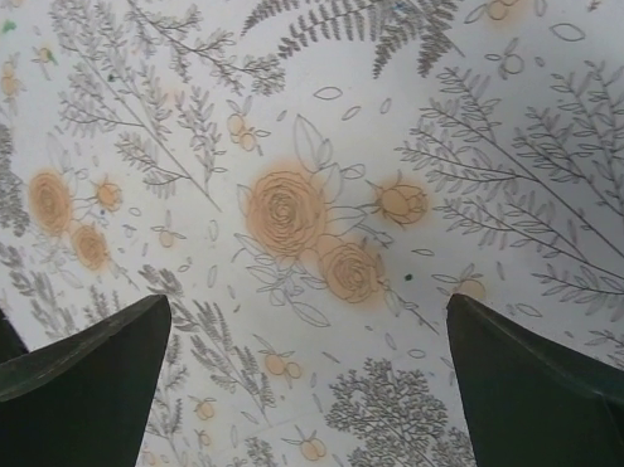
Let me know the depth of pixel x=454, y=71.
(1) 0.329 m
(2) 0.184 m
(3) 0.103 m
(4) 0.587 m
2

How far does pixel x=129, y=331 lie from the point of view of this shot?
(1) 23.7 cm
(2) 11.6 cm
2

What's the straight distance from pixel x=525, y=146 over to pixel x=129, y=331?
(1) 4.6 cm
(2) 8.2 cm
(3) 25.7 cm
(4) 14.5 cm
4

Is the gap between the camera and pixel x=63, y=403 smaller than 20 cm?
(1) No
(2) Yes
2

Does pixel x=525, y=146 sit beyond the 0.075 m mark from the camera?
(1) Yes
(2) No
1

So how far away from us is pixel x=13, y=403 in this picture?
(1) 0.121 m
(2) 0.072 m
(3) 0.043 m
2

